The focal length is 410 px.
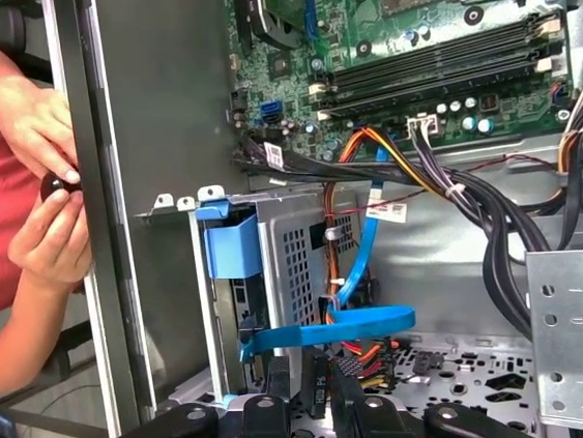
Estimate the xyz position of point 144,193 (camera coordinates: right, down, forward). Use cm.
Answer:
(-9.0, -1.6, 25.0)

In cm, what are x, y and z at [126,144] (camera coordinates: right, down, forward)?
(-9.7, -4.4, 23.9)

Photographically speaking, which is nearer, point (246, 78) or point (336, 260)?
point (336, 260)

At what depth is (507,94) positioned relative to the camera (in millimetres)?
264

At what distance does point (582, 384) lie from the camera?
0.452 feet

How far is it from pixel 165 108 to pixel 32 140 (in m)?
0.265

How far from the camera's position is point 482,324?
30.6 centimetres

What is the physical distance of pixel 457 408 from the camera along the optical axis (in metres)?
0.109

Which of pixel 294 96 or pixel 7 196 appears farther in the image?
pixel 7 196

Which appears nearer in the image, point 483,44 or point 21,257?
point 483,44

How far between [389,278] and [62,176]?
37.2 centimetres

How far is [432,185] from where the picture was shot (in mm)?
242

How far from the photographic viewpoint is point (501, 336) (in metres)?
0.301

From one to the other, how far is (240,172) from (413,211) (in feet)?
0.496

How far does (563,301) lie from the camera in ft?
0.450

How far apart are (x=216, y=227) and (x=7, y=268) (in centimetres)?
62.1

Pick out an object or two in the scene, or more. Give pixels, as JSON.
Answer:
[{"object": "flat cable", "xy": [340, 326]}]

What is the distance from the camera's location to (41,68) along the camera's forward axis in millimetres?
763
